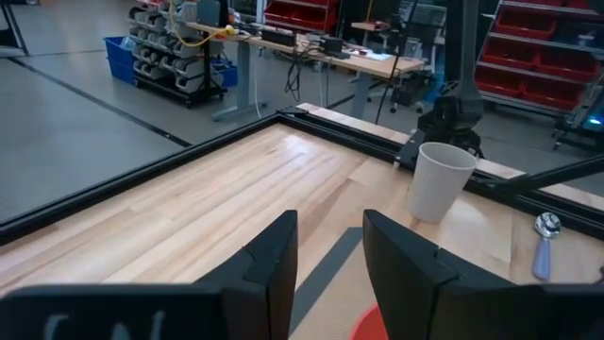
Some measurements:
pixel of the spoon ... (543,245)
